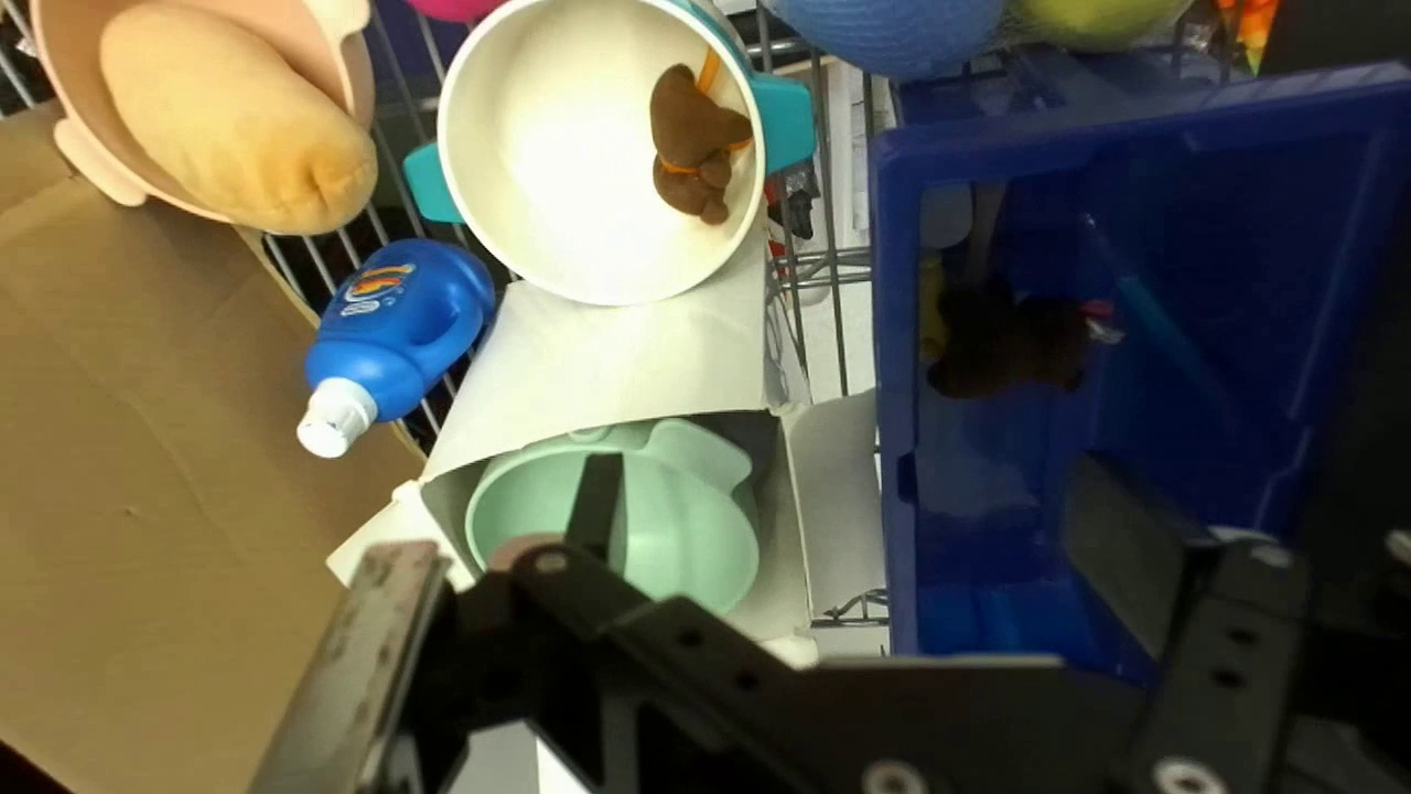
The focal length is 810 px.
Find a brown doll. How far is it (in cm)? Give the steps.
Location: (702, 130)
Edges: (699, 80), (705, 222)
Apparent span = √((705 - 699)² + (222 - 80)²) = 142 px
Actual span ≈ 5.7 cm
Distance from the camera = focal length · actual span / apparent span = 810 · 5.7 / 142 = 32.5 cm
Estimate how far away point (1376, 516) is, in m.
0.251
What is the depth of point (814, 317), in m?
0.427
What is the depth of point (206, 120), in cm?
28.0
